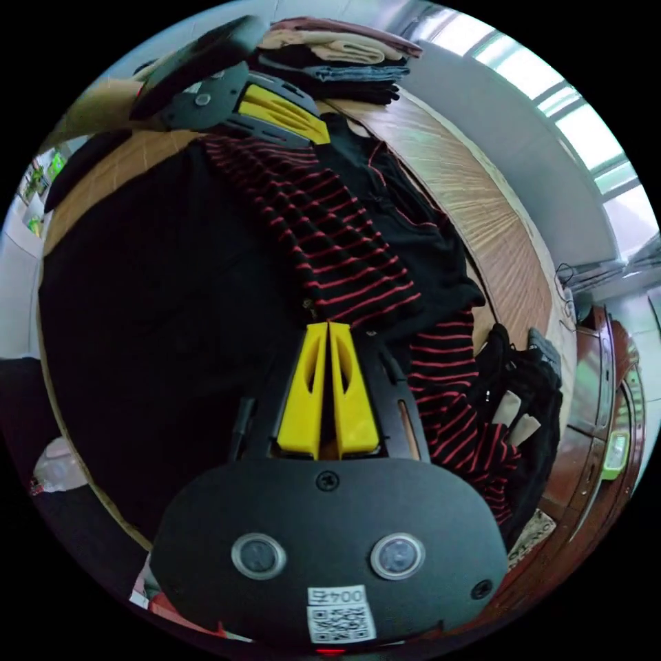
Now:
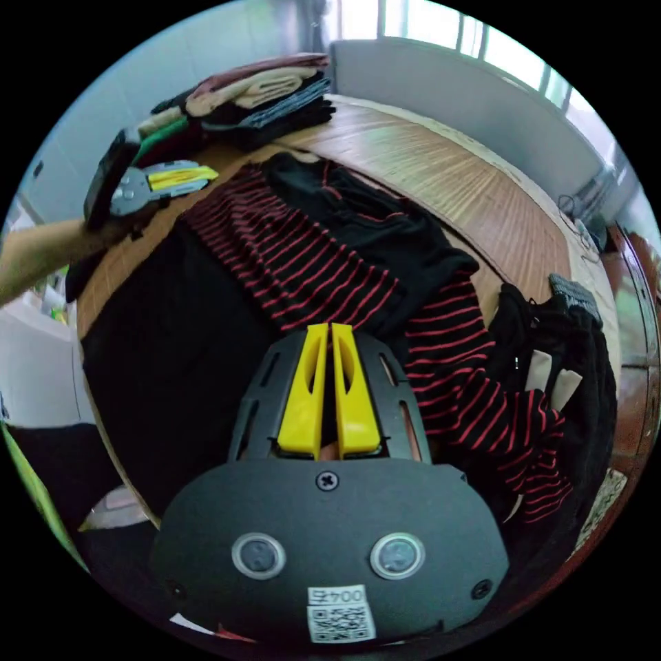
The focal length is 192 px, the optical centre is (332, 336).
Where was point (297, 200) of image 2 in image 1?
[339, 167]
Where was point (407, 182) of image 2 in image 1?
[445, 197]
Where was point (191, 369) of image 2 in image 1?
[164, 321]
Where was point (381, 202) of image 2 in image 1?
[420, 206]
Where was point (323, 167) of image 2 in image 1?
[373, 146]
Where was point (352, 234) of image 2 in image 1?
[386, 226]
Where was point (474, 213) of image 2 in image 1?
[490, 250]
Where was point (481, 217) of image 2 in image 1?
[495, 257]
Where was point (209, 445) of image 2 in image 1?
[173, 419]
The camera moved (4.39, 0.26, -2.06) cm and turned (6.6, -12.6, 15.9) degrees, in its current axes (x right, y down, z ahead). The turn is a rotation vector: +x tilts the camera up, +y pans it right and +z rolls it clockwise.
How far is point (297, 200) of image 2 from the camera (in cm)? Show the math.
In image 1: (339, 167)
Lens distortion: too large to triangulate
Estimated depth ≈ 21.9 cm
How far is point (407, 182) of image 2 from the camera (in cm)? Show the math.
In image 1: (445, 197)
Lens distortion: too large to triangulate
Estimated depth ≈ 24.0 cm
